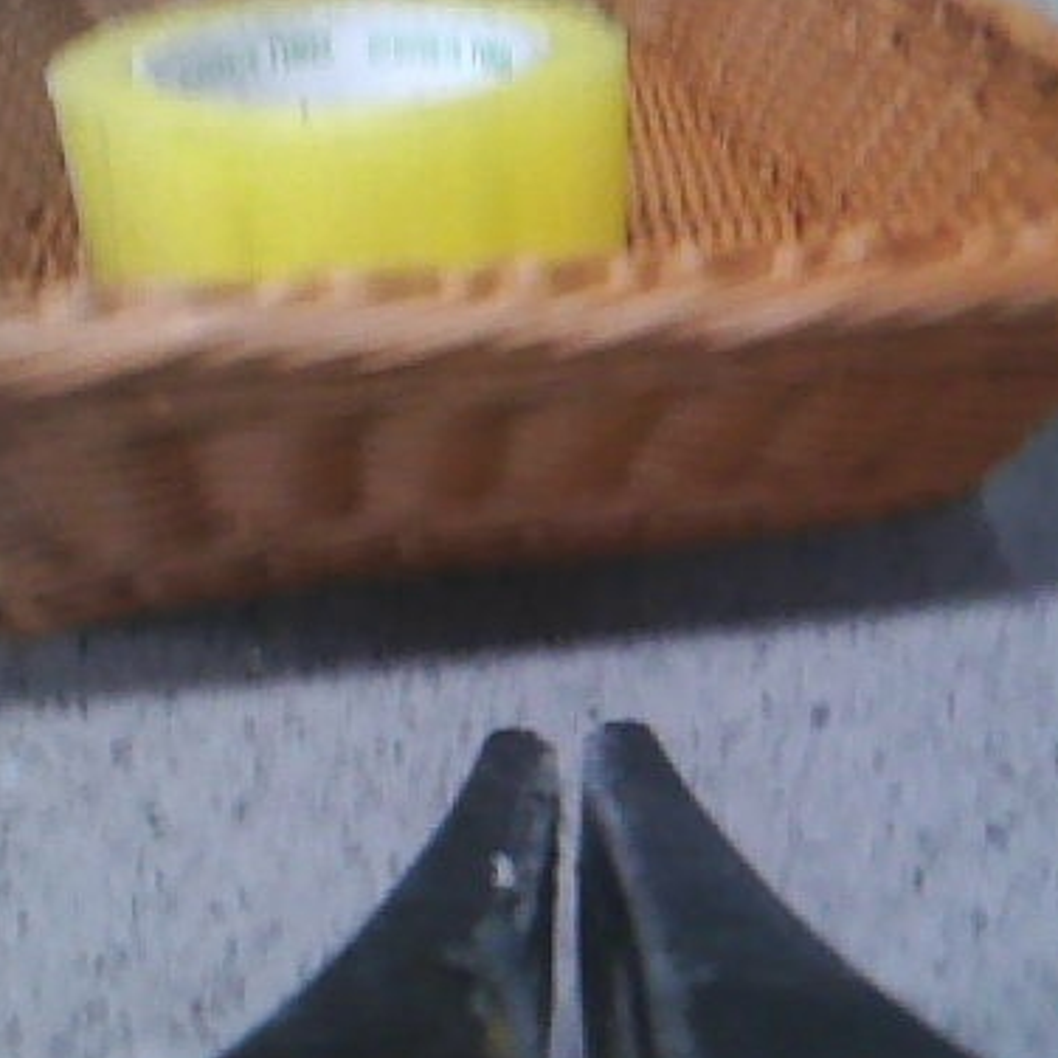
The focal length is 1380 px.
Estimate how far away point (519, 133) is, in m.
0.237
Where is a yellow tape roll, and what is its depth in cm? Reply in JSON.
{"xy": [341, 130], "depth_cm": 22.2}
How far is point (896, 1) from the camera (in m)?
0.310
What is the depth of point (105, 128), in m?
0.232
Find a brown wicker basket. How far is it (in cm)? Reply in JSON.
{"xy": [507, 417], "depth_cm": 18.2}
